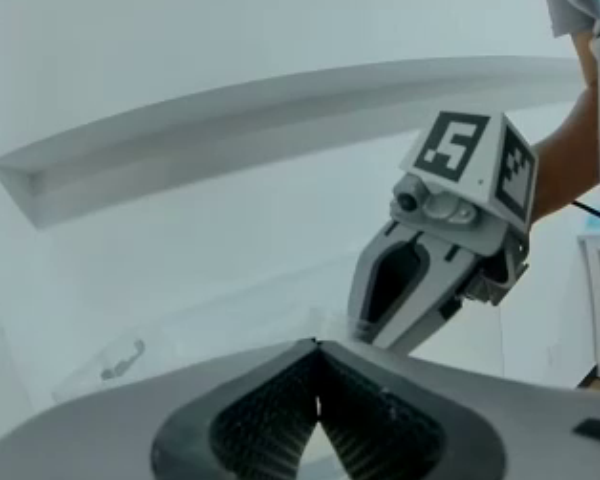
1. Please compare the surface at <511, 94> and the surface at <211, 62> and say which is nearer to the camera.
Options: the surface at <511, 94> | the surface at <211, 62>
the surface at <211, 62>
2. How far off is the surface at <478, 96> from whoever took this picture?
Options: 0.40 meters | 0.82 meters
0.82 meters
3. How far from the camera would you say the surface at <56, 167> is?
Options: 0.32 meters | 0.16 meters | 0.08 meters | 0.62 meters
0.62 meters
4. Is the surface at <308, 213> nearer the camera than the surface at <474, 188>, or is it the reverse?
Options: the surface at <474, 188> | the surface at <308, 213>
the surface at <474, 188>
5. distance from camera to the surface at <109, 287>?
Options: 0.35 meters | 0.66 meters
0.66 meters
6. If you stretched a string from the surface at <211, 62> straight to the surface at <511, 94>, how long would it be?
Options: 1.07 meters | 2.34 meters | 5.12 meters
1.07 meters
